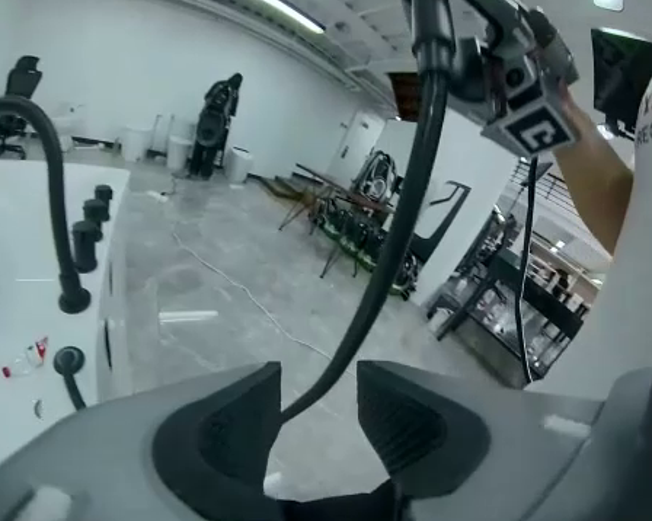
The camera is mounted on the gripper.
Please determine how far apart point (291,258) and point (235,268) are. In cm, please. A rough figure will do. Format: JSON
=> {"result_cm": 60}
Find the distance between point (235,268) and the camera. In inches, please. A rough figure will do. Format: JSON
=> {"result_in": 57}
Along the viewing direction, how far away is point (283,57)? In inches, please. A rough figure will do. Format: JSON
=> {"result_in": 116}
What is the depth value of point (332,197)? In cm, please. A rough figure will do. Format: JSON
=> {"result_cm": 324}
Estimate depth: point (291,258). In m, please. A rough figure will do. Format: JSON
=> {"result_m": 1.94}
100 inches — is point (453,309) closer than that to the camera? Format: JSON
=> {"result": true}
